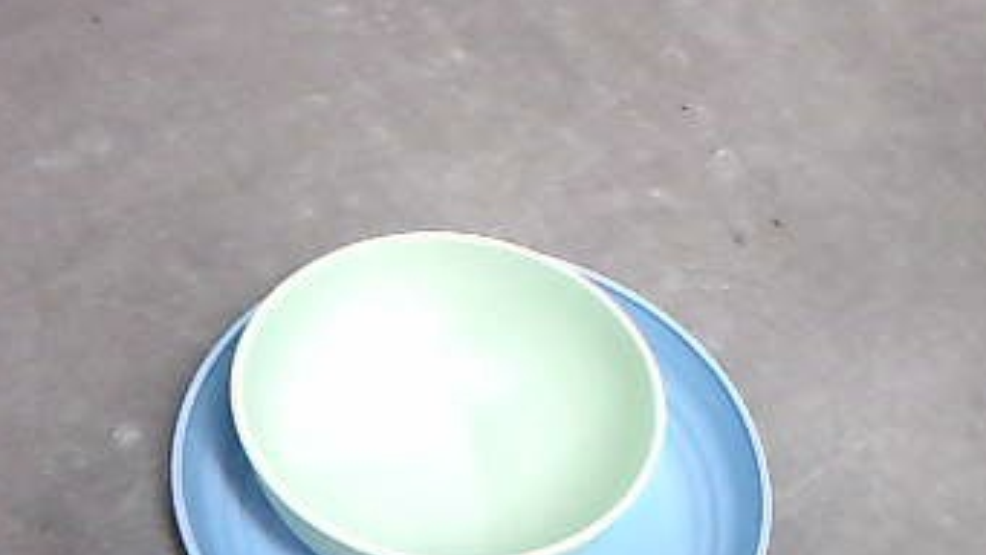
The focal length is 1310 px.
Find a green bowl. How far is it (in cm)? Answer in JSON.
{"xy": [449, 409], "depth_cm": 48.3}
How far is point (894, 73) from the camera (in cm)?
68.3
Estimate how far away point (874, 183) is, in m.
0.621
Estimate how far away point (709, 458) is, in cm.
48.9
